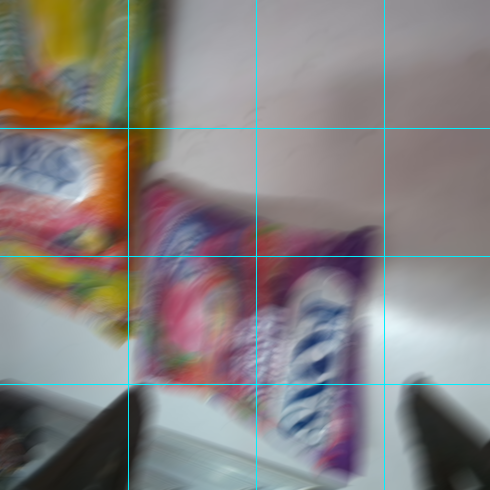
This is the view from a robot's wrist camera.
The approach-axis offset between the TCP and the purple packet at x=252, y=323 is 1.9 inches.
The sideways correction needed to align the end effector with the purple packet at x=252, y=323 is 0.3 inches left.
